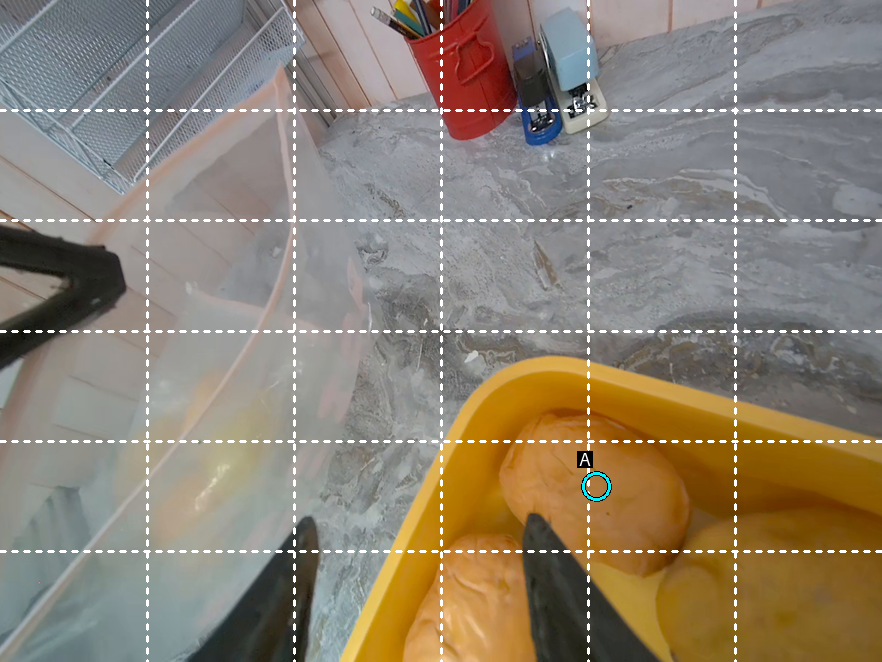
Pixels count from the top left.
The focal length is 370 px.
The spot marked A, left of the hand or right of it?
Right, judging by the image.

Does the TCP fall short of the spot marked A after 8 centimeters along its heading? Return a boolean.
false

